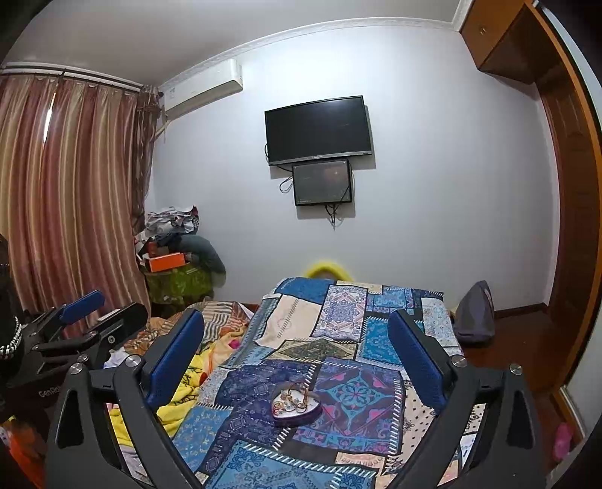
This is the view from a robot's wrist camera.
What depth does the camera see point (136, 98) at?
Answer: Roughly 1613 millimetres.
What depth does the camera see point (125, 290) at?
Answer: Roughly 1538 millimetres.
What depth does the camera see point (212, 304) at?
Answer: Roughly 1284 millimetres.
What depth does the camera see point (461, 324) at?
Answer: Roughly 1183 millimetres.
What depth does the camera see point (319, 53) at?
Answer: Roughly 1338 millimetres.
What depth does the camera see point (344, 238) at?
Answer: Roughly 1600 millimetres.
